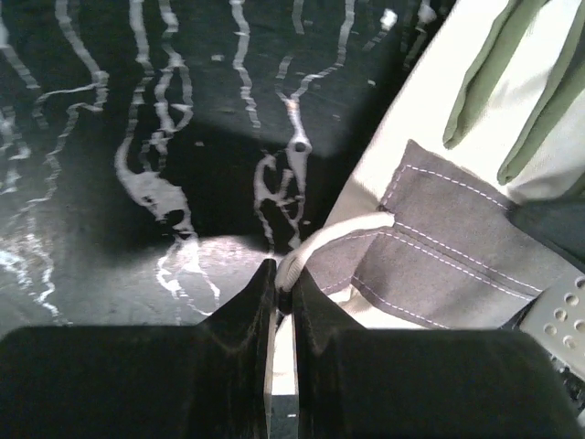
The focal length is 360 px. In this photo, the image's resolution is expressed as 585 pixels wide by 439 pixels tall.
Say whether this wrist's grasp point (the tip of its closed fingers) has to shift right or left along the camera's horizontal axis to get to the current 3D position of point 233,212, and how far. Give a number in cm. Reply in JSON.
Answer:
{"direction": "left", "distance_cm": 2.2}

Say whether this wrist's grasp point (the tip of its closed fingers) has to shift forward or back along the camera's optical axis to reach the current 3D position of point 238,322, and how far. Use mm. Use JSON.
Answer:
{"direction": "back", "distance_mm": 67}

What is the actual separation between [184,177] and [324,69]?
73 millimetres

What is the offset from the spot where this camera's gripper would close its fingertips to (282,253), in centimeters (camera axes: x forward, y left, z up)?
(2.8, 0.1, 0.3)

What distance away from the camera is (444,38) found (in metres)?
0.149

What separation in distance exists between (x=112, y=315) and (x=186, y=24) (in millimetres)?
120

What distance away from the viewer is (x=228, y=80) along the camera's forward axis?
0.444 feet

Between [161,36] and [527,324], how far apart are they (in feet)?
1.128

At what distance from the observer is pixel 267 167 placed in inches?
6.16

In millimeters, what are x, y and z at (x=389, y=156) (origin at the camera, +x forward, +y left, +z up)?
(157, -46, 29)

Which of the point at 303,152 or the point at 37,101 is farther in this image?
the point at 303,152

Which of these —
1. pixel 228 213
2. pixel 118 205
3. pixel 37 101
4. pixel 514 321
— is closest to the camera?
pixel 37 101

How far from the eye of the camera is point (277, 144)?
0.154 metres

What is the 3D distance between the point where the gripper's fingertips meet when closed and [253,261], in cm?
2.7

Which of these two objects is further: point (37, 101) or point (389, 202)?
point (389, 202)

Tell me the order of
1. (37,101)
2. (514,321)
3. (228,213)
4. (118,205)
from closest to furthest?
(37,101), (118,205), (228,213), (514,321)

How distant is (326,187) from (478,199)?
2.91 inches

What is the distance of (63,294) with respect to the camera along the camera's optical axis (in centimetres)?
14.1

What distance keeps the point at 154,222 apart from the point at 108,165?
2.8 cm

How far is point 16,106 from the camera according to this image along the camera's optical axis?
0.368 feet

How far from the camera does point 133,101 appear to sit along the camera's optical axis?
125mm

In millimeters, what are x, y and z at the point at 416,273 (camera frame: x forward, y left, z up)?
(172, -63, -24)

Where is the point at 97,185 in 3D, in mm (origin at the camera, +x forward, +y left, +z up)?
(131, 69, 14)

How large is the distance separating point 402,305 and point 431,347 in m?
0.153

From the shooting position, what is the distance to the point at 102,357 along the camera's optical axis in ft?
0.107

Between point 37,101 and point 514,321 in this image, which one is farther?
point 514,321

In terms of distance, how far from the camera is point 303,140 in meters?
0.158
